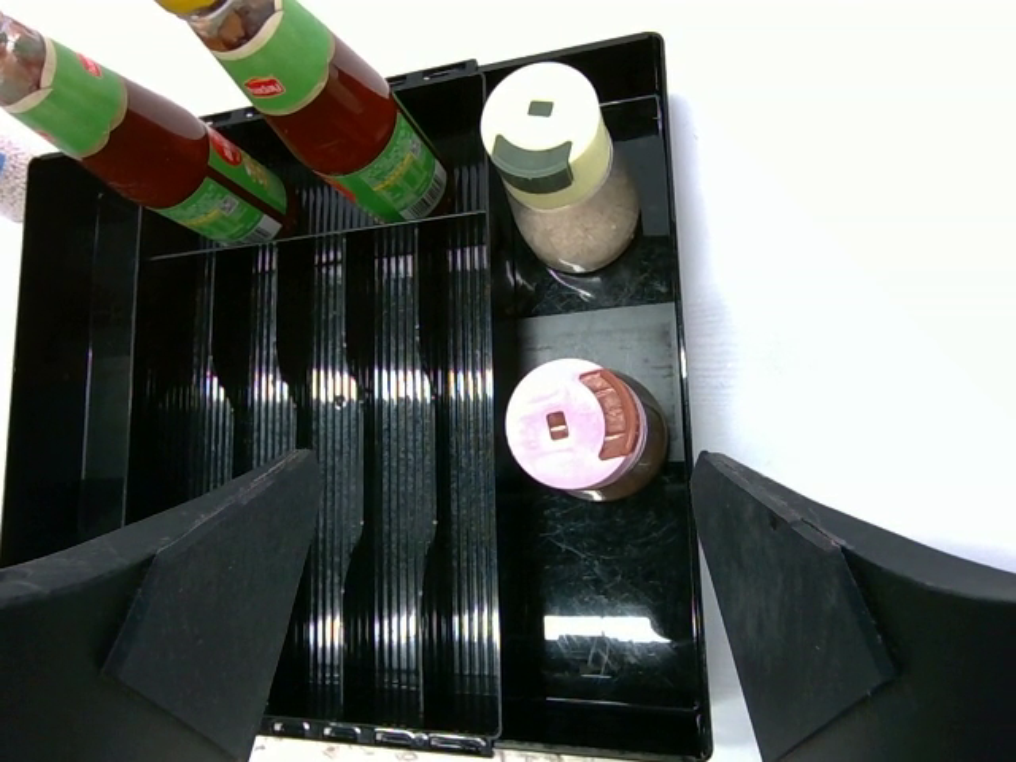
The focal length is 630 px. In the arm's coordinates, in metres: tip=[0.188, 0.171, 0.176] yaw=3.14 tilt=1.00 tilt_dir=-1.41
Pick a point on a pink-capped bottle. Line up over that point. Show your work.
Pink-capped bottle: at (569, 429)
Where the gripper would land: (559, 462)
Error right in the image ≈ 0.003 m
Error up in the image ≈ 0.012 m
Image right, in the arm's axes = (cos(yaw), sin(yaw)) = (cos(3.14), sin(3.14)) = (-1.000, 0.002)
Image up, in the arm's axes = (-sin(yaw), cos(yaw)) = (-0.002, -1.000)
Move = error right × image right + error up × image up = 0.003 × (-1.000, 0.002) + 0.012 × (-0.002, -1.000) = (-0.003, -0.012) m
Goal = tip + move = (0.188, 0.171) + (-0.003, -0.012) = (0.185, 0.159) m
Distance to move = √((-0.003)² + (-0.012)²) = 0.012 m
Lined up to begin with (within 0.02 m)? 0.012 < 0.02, so yes
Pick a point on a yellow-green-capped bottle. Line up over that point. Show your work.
Yellow-green-capped bottle: at (545, 135)
Where the gripper would land: (559, 462)
Error right in the image ≈ -0.004 m
Error up in the image ≈ 0.123 m
Image right, in the arm's axes = (cos(yaw), sin(yaw)) = (cos(3.14), sin(3.14)) = (-1.000, 0.002)
Image up, in the arm's axes = (-sin(yaw), cos(yaw)) = (-0.002, -1.000)
Move = error right × image right + error up × image up = -0.004 × (-1.000, 0.002) + 0.123 × (-0.002, -1.000) = (0.004, -0.123) m
Goal = tip + move = (0.188, 0.171) + (0.004, -0.123) = (0.192, 0.048) m
Distance to move = √(0.004² + (-0.123)²) = 0.123 m
Lined up to begin with (within 0.02 m)? 0.123 ≥ 0.02, so no
